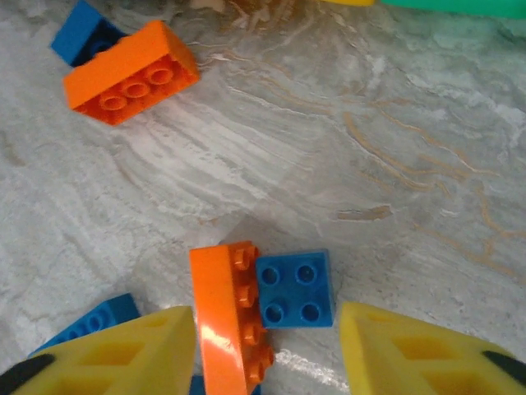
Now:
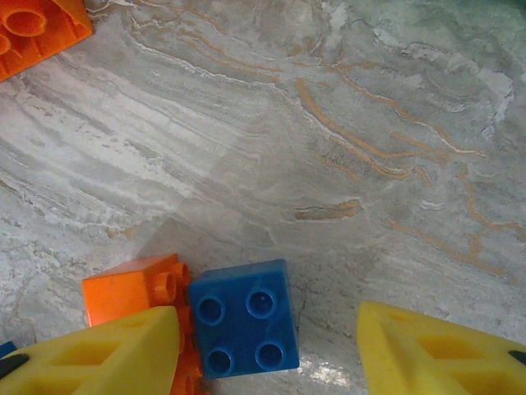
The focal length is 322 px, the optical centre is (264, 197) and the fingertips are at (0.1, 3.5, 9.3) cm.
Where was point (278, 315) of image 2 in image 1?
[318, 285]
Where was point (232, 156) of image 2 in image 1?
[292, 169]
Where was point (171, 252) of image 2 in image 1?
[244, 238]
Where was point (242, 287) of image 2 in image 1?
[293, 262]
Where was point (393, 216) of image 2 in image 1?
[416, 220]
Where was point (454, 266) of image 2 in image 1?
[468, 264]
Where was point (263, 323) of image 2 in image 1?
[306, 289]
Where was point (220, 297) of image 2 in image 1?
[277, 268]
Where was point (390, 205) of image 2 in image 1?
[415, 211]
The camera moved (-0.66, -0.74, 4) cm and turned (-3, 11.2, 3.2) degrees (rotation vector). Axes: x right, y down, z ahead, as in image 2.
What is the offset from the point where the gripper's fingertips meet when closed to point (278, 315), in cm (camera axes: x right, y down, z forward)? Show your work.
In image 1: (318, 285)
Lens distortion: small
With the camera's turn undone = (318, 285) rotated by (3, -11.2, -3.2) degrees = (259, 265)
Shift in y = 265 - 315 = -50 px
Pixels from centre = 265 - 197 = 68 px
Depth = (focal length × move down - pixels from centre × move ahead) / shift = (322 × (-0.74) - 68 × 4) / (-50) = (-238.28 - 272) / (-50) = -510.28 / (-50) = 10.2 cm
Right of the camera = (x - centre x) × depth / focal length = (278 - 264) × 10.2 / 322 = 0.4 cm
Down from the camera = (y - centre y) × depth / focal length = (315 - 197) × 10.2 / 322 = 3.7 cm
Offset = (right, down, depth) - fingertips = (0.4, 3.7, 10.2) - (0.1, 3.5, 9.3) = (0.3, 0.2, 0.9) cm
Between the fingers? maybe
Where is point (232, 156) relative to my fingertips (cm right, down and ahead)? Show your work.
In image 1: (292, 169)
Lens distortion: small
With the camera's turn undone = (292, 169) rotated by (3, -11.2, -3.2) degrees = (227, 152)
Shift in x = 227 - 232 = -5 px, too small to triangulate
Depth ≈ 12.1 cm
Right of the camera = (x - centre x) × depth / focal length = (232 - 264) × 12.1 / 322 = -1.2 cm
Down from the camera = (y - centre y) × depth / focal length = (156 - 197) × 12.1 / 322 = -1.5 cm
Offset = (right, down, depth) - fingertips = (-1.2, -1.5, 12.1) - (0.1, 3.5, 9.3) = (-1.3, -5.0, 2.8) cm
Between the fingers? no
